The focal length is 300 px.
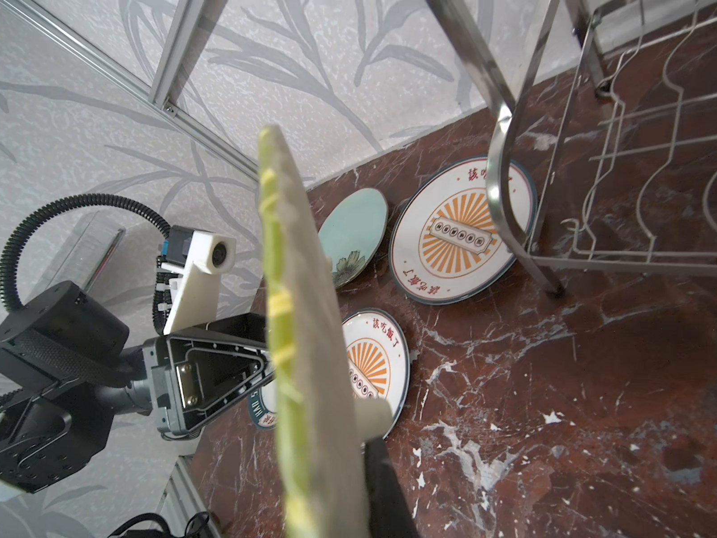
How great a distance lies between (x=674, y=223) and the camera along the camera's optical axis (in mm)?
260

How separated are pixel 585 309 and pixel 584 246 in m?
0.061

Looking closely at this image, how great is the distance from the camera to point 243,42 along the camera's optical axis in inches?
21.41

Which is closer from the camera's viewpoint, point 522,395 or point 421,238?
point 522,395

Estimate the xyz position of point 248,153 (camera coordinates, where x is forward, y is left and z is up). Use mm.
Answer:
(843, 310, 303)

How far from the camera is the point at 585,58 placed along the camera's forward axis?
31.4 centimetres

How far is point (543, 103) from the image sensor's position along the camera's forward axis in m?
0.404

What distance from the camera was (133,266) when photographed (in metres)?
0.701

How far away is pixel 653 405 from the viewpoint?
0.739 ft

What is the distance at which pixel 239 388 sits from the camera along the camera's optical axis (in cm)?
21.3

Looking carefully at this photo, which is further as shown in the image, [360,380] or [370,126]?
[370,126]

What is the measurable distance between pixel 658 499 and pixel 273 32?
0.695 m

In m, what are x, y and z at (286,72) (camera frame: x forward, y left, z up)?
(0.576, 0.139, 0.350)

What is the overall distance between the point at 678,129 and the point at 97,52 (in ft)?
3.240

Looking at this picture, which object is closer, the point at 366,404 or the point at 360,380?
the point at 366,404

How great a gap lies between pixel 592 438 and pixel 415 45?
0.508 m

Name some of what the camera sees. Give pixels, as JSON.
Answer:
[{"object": "plate", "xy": [303, 336]}]

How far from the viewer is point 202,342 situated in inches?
8.38
